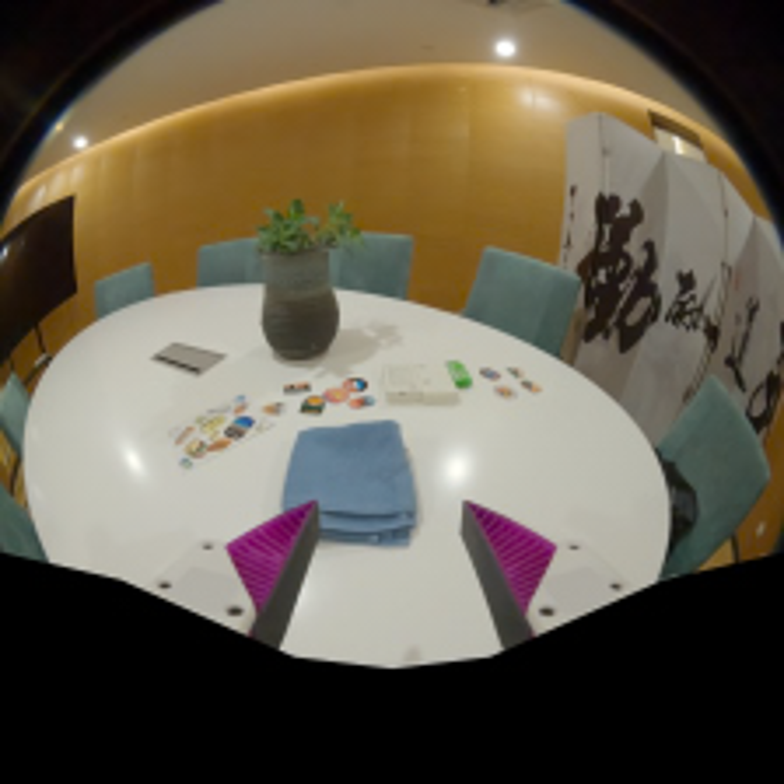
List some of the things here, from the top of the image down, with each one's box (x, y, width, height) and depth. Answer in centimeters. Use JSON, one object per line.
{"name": "green leafy plant", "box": [259, 200, 101, 56], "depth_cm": 55.3}
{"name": "teal chair", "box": [329, 231, 84, 70], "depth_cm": 153.1}
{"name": "teal chair", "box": [196, 238, 66, 49], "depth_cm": 157.0}
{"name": "teal chair", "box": [462, 248, 119, 109], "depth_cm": 120.2}
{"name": "dark ceramic vase", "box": [262, 248, 78, 112], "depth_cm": 66.9}
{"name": "gray notebook", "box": [154, 343, 70, 31], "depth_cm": 76.7}
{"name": "green plastic object", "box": [448, 360, 24, 28], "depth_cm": 70.9}
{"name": "sticker sheet", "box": [168, 396, 116, 73], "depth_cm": 53.4}
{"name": "folded blue cloth", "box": [284, 420, 132, 126], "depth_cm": 42.5}

